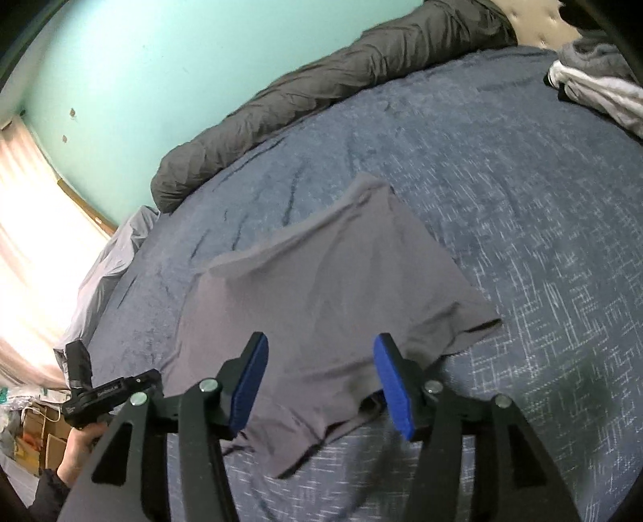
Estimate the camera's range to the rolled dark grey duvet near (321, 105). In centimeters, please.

70.9 cm.

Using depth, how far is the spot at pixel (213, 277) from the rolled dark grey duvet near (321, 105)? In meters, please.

0.706 m.

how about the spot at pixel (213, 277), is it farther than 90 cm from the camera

No.

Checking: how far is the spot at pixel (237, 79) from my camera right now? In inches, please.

33.3 in.

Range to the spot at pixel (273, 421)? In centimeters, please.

17.5 cm.

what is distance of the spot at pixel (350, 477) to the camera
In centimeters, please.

11.7 cm.

